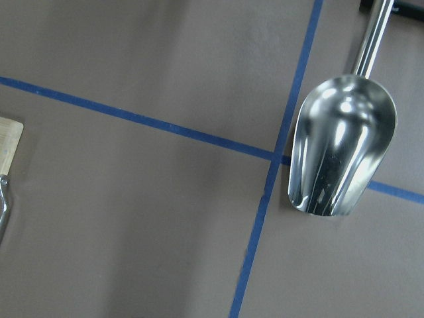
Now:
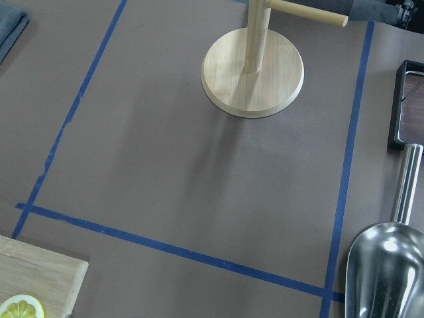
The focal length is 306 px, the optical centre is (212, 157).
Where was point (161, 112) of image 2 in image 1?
out of view
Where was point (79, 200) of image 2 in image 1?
[9, 58]
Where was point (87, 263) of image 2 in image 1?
[21, 124]
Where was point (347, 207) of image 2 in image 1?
[307, 69]
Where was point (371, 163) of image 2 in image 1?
[340, 23]
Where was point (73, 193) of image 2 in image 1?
[3, 50]
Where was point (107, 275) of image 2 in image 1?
[44, 137]
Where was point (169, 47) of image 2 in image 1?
out of view
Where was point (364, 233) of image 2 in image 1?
[319, 88]
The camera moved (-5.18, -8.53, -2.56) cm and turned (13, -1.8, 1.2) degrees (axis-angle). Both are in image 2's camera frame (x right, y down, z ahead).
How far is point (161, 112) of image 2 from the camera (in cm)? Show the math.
In image 1: out of view, so can't triangulate
Depth ≈ 45.0 cm
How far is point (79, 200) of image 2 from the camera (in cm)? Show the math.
In image 1: (9, 58)
Lens distortion: small
With the camera's turn undone = (9, 58) rotated by (-13, 1.8, -1.2) degrees = (30, 136)
Parallax in y = 136 − 200 = -64 px
Pixels from centre = 136 − 157 = -21 px
Depth = (focal length × move down − pixels from centre × move ahead) ÷ parallax = (306 × (-8.53) − (-21) × (-2.56)) ÷ (-64) = (-2610.18 − 53.76) ÷ (-64) = -2663.94 ÷ (-64) = 41.6 cm
